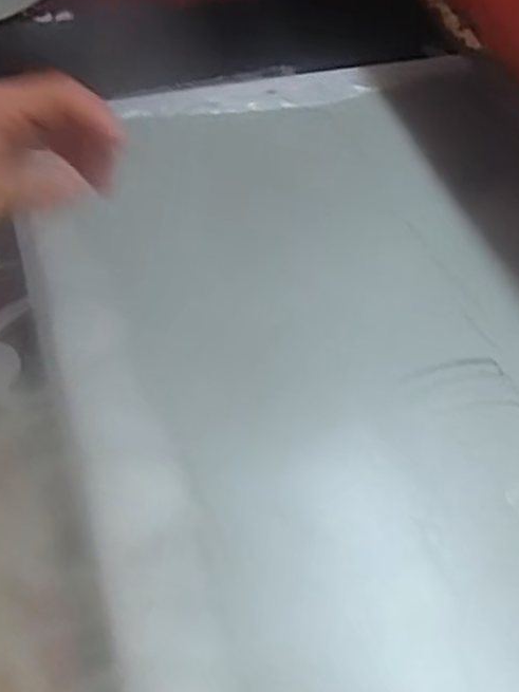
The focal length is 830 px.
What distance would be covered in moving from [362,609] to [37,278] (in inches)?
10.59

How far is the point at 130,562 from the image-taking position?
0.405m

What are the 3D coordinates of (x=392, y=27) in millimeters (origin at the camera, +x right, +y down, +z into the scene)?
(115, -276, 718)

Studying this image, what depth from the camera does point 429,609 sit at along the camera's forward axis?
0.394 meters

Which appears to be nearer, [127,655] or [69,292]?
[127,655]

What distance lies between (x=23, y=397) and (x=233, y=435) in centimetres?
12.0

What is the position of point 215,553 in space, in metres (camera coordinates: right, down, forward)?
(-0.022, 0.103, 0.410)

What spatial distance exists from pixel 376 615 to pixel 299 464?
3.64 inches

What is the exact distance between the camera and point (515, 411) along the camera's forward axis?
1.503 feet

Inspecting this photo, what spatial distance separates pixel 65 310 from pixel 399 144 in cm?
26.3

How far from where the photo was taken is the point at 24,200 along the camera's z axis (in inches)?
14.72

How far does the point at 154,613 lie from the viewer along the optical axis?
1.275 feet

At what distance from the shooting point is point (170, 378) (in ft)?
1.585

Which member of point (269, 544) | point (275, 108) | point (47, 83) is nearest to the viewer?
point (47, 83)

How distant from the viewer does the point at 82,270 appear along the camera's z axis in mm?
518

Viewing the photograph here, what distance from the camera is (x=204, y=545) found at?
0.413m

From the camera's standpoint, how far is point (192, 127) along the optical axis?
58.4 centimetres

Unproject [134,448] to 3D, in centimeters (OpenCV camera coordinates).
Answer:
(-6.8, 5.6, 44.9)

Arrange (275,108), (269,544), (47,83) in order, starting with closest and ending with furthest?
1. (47,83)
2. (269,544)
3. (275,108)

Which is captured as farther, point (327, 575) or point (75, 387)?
point (75, 387)

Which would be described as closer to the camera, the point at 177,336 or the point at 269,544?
the point at 269,544

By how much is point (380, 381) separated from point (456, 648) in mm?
153

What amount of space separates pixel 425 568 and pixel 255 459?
0.351ft
